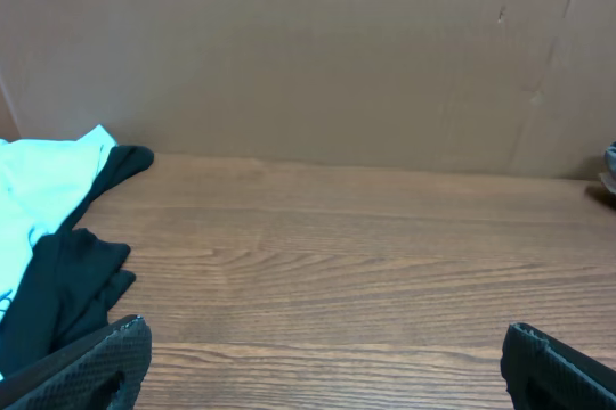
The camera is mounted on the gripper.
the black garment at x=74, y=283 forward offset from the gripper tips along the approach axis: 173 millimetres.
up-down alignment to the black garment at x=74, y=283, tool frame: Down by 118 millimetres.
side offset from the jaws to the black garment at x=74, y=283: Left by 210 millimetres.
